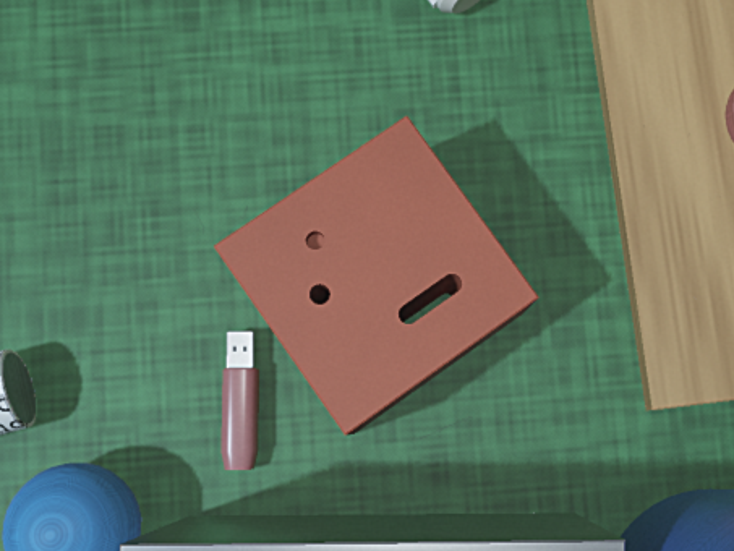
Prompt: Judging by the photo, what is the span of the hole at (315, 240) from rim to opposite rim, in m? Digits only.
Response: 0.006

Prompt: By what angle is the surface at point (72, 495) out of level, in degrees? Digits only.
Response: 37

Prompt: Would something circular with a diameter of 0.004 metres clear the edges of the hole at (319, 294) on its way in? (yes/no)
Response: yes

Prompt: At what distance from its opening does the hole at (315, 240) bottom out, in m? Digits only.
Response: 0.005

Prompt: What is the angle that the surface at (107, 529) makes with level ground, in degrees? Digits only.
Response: 47

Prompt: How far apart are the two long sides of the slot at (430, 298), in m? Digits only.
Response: 0.006

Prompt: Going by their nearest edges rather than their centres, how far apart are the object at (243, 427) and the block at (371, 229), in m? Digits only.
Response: 0.008

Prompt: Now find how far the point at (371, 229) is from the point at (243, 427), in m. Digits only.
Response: 0.080

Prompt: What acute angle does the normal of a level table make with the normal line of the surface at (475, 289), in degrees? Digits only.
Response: 0

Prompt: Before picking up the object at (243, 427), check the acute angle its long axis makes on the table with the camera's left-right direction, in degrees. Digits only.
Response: 90

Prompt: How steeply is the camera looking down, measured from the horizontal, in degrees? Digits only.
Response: 81

